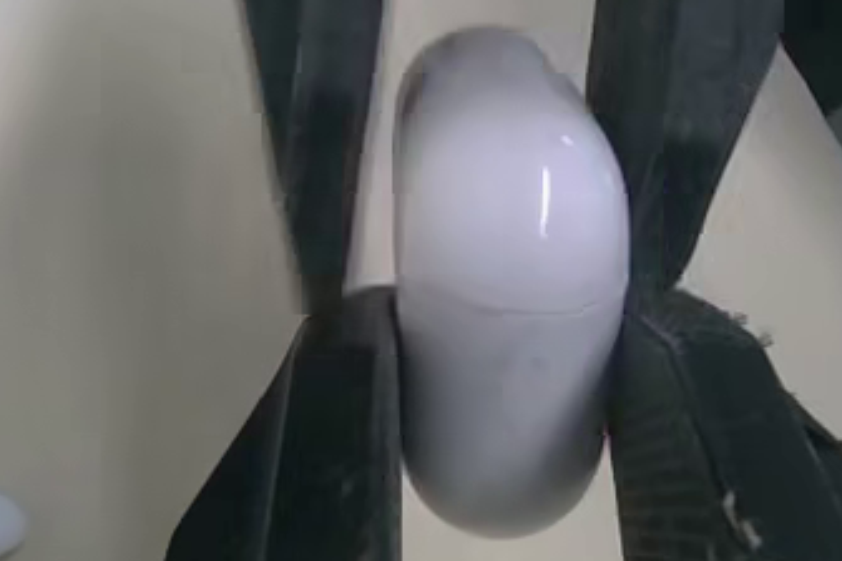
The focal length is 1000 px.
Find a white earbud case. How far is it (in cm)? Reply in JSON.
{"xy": [498, 285], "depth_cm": 7.5}
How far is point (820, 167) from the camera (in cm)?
26.4
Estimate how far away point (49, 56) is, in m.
0.230
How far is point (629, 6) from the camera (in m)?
0.106
